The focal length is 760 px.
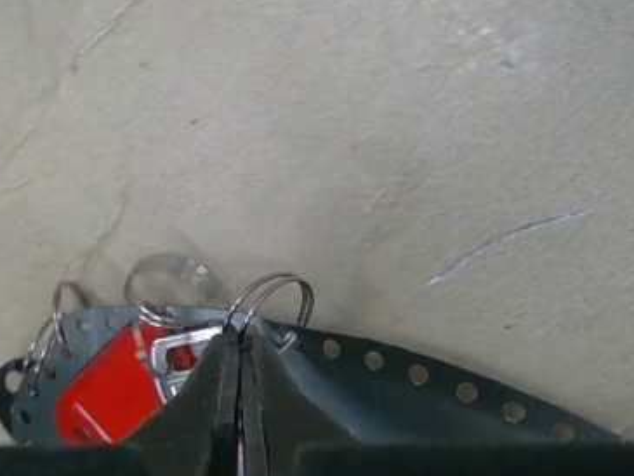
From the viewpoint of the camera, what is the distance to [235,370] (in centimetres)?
11.9

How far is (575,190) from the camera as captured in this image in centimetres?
15.6

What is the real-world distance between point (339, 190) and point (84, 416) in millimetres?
86

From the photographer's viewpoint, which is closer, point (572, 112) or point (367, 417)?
point (572, 112)

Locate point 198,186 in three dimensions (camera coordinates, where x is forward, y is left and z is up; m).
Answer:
(0.192, 0.031, 0.013)

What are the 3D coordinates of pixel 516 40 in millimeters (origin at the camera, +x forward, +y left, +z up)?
(157, -41, 41)

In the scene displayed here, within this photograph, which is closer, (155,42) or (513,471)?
(513,471)

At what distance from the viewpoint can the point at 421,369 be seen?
0.17 meters

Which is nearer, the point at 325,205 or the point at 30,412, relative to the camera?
the point at 325,205

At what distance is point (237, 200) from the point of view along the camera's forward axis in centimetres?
18.8

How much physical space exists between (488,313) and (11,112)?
148mm

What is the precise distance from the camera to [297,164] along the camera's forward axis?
0.18 metres

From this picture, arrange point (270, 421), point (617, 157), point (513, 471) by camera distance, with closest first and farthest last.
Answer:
1. point (513, 471)
2. point (270, 421)
3. point (617, 157)

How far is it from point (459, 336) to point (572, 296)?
0.03 metres

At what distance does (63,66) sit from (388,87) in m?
0.10

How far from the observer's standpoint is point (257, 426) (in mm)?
94

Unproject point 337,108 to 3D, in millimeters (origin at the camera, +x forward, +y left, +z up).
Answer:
(174, -4, 30)

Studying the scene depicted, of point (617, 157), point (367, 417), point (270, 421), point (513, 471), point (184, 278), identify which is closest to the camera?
point (513, 471)

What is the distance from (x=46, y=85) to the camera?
210 mm

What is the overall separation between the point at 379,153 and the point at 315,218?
2.2 centimetres

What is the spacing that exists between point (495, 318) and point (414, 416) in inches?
1.10

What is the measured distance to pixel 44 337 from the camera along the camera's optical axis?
21.6 centimetres

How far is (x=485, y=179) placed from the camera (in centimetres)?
16.3
